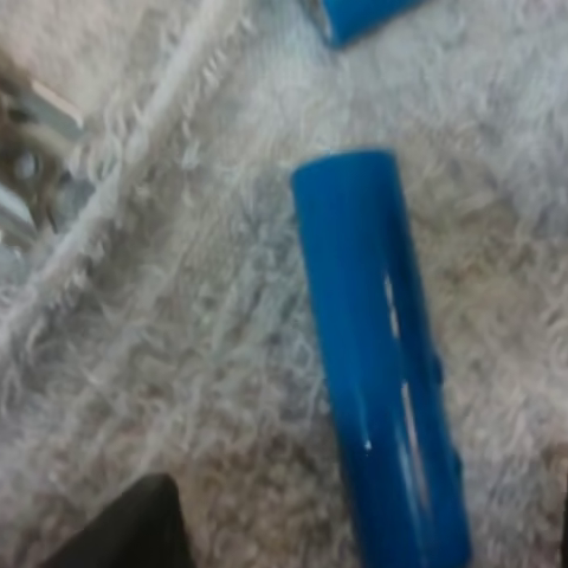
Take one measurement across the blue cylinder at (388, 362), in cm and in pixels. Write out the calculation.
True size ≈ 1.8 cm
Edges: (325, 375), (436, 353)
Size in the image = √((436 − 325)² + (375 − 353)²) = 113 px
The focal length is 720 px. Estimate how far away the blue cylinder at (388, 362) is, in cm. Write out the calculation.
Depth = focal length × true size / size in the image = 720 × 1.8 / 113 = 11.5 cm
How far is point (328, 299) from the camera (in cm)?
11.4
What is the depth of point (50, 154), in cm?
11.9
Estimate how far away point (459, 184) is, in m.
0.127
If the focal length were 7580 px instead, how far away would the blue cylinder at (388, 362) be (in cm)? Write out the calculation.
Depth = focal length × true size / size in the image = 7580 × 1.8 / 113 = 120.7 cm
